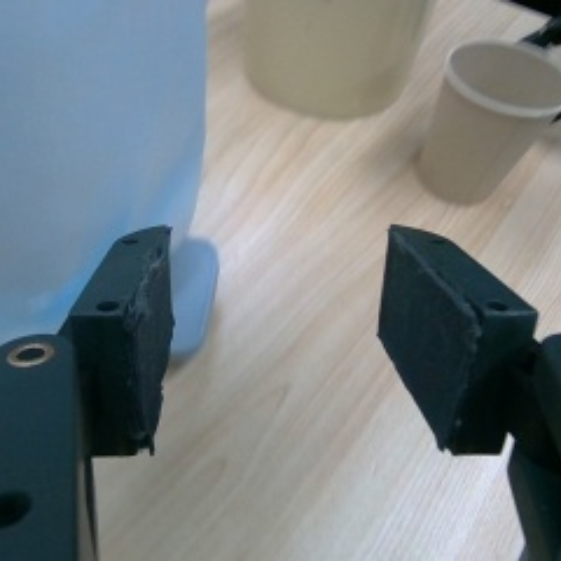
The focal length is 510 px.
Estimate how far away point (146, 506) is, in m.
0.225
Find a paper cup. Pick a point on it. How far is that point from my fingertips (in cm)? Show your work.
Where the fingertips would meet: pixel (265, 258), depth ≈ 10.8 cm
Paper cup: pixel (510, 85), depth ≈ 32.1 cm
Forward = object depth − fingertip depth = 32.1 − 10.8 = 21.3 cm
Right of the fingertips ≈ 16.6 cm
Down from the fingertips ≈ -12.0 cm
Total distance = √(forward² + right² + down²) = √(21.3² + 16.6² + (-12.0)²) = 29.6 cm
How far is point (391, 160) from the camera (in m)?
0.366
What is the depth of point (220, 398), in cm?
25.5
